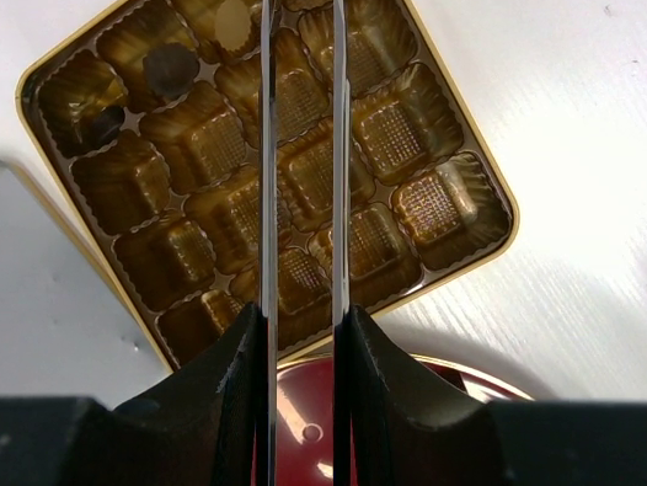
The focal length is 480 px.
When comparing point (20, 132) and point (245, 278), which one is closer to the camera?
point (245, 278)

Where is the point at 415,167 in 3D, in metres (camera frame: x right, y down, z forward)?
(0.048, -0.039, 0.254)

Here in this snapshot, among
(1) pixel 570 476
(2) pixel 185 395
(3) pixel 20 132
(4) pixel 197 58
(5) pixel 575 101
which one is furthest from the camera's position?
(3) pixel 20 132

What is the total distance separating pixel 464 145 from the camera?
0.207 metres

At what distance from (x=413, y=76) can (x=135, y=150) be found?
0.139m

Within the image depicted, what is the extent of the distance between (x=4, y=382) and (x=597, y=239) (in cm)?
37.6

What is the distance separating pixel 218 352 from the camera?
102 mm

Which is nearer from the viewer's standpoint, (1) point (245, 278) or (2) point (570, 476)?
(2) point (570, 476)

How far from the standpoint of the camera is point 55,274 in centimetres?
29.9

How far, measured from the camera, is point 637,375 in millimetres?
262

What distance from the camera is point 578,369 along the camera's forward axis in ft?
0.873

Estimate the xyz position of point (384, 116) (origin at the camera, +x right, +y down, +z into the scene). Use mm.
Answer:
(31, -65, 252)

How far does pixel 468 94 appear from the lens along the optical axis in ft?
0.839

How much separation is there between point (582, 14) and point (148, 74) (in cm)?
21.7

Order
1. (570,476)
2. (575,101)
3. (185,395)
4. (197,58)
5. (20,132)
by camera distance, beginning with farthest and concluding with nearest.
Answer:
(20,132), (575,101), (197,58), (185,395), (570,476)

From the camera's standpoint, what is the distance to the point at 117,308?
296mm

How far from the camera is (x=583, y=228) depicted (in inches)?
10.10

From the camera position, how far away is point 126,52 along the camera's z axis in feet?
0.766

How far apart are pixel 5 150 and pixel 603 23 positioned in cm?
34.2

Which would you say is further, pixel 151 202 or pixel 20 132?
pixel 20 132

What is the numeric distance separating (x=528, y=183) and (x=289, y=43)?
0.468 ft

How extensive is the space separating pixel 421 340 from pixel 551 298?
7.4 centimetres

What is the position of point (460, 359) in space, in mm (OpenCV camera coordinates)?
(78, 66, 273)
